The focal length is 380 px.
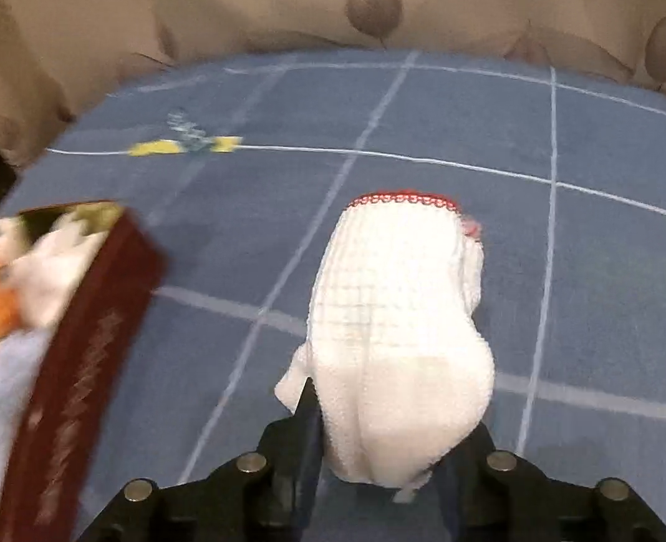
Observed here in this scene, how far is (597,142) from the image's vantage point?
205 millimetres

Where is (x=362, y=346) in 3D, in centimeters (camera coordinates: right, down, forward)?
(0.7, 1.9, 9.5)

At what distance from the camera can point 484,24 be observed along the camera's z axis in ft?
0.896

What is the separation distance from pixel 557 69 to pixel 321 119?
8.41 inches

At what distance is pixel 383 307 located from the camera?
9.7 centimetres

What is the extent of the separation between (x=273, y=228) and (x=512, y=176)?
0.142 meters

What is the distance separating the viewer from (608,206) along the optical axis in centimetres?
17.6

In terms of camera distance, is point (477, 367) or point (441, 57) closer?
point (477, 367)

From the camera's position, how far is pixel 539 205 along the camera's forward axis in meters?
0.187

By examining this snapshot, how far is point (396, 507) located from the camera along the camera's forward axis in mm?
121

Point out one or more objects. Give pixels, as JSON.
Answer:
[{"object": "red cuff", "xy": [404, 197]}]

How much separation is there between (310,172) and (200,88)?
234 millimetres

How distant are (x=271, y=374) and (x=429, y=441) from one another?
0.095 m

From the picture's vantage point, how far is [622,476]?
0.102m

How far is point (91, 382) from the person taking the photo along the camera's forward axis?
16.5 cm

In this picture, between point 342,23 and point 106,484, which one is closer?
point 106,484

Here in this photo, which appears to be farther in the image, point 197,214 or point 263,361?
point 197,214

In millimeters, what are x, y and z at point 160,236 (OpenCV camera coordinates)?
(-117, -24, 243)
